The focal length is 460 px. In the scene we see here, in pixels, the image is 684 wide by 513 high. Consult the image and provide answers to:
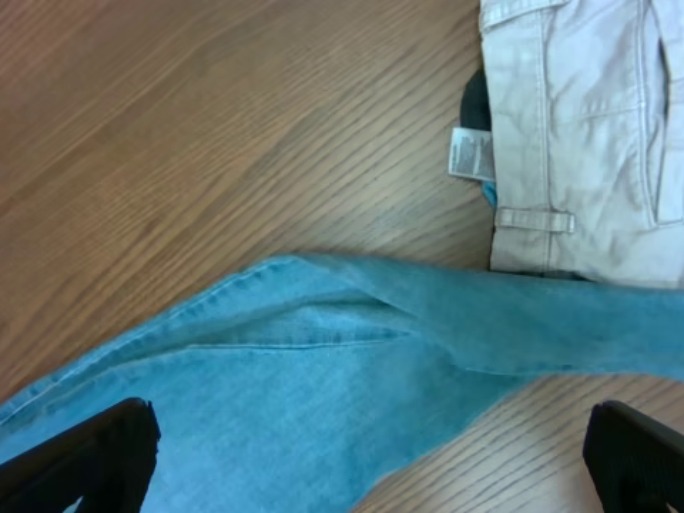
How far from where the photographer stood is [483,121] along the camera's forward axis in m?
0.337

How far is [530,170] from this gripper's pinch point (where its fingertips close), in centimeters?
25.0

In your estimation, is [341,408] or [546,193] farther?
[341,408]

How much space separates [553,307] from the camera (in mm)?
309

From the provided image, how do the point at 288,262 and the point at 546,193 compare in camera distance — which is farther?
the point at 288,262

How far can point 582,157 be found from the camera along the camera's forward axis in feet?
0.910

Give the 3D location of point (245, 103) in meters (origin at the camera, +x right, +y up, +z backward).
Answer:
(-0.081, 0.130, -0.397)

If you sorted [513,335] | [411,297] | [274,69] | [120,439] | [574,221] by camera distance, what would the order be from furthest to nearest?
1. [274,69]
2. [411,297]
3. [513,335]
4. [574,221]
5. [120,439]

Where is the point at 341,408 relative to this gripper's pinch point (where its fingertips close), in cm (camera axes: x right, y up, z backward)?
(-0.6, -9.4, -29.9)

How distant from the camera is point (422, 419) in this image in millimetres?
373

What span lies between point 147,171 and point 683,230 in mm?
408

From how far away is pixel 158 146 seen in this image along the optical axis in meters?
0.415

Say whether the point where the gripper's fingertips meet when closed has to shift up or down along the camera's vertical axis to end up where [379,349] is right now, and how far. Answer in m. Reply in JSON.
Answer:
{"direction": "down", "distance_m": 0.043}

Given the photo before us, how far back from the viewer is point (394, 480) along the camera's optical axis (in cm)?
39.5

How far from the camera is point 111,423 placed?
0.270ft

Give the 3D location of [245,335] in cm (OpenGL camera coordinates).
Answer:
(-8.3, -6.9, -40.8)

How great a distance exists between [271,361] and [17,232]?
269mm

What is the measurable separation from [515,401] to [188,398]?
28.0cm

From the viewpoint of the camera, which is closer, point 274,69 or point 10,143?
point 274,69

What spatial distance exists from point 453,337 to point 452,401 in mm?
57

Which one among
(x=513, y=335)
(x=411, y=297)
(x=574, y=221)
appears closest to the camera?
(x=574, y=221)

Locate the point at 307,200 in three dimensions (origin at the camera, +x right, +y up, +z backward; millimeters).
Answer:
(-29, 47, -392)

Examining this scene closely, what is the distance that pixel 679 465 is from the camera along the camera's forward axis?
0.064 m

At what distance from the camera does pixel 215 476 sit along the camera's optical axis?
42.2 centimetres

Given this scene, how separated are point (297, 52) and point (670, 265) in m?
0.316

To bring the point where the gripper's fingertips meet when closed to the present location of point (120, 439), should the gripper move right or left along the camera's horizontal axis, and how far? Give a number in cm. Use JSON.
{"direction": "left", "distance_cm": 4.5}

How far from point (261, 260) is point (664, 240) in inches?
11.57
